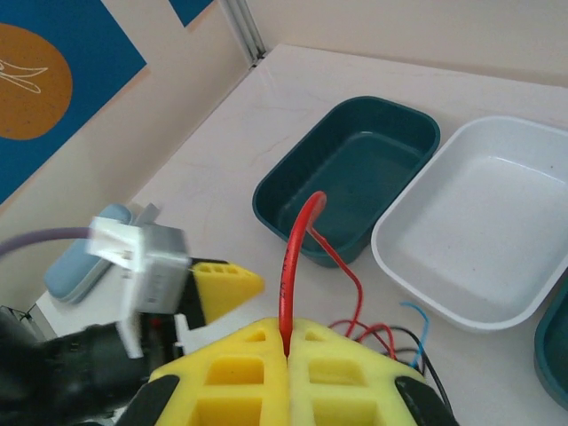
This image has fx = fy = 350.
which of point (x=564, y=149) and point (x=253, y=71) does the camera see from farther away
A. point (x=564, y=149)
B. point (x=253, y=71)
B. point (x=253, y=71)
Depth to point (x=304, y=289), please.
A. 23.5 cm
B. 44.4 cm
B. 44.4 cm
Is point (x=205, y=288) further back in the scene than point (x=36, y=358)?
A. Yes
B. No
A. Yes
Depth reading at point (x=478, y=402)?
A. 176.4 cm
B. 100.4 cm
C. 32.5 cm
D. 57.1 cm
C. 32.5 cm
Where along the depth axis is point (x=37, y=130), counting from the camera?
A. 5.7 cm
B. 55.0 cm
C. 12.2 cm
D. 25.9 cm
B. 55.0 cm
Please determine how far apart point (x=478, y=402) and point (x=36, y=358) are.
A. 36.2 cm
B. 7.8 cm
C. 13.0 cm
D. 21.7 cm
A. 36.2 cm
